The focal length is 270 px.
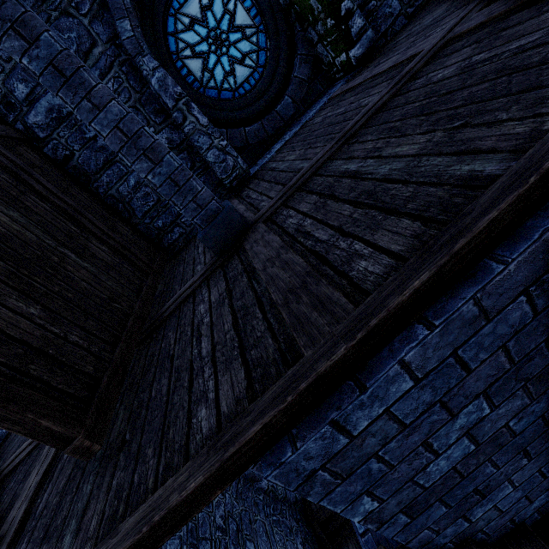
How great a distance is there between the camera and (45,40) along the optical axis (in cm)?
225

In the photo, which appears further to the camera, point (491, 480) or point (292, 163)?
point (292, 163)

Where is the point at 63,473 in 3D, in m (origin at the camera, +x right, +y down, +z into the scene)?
(-1.75, 1.64, 2.27)

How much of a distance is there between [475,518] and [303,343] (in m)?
1.84

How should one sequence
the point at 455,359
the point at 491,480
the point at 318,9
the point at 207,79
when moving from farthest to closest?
the point at 207,79
the point at 318,9
the point at 491,480
the point at 455,359

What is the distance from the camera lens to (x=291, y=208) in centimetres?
281

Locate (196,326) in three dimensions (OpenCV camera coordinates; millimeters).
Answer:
(-691, 457, 2416)

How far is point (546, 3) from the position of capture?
1.95 meters

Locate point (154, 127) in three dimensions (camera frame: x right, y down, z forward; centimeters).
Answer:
(-216, -266, 496)

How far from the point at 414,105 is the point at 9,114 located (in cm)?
595

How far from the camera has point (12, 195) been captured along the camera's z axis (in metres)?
3.11

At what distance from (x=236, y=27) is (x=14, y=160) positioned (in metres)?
4.88

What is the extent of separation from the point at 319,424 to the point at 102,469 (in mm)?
1687

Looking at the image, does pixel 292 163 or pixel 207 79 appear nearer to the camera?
pixel 292 163

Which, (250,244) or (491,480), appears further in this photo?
(250,244)

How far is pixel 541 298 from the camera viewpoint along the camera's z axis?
1.16 m

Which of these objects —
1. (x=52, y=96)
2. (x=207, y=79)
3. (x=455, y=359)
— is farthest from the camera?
(x=207, y=79)

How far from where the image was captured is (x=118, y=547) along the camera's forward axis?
1223mm

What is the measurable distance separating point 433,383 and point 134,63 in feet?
19.8

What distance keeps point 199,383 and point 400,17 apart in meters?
7.27

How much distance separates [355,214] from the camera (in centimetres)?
182

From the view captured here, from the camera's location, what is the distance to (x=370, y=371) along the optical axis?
1139 mm

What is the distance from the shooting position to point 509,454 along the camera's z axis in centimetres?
160
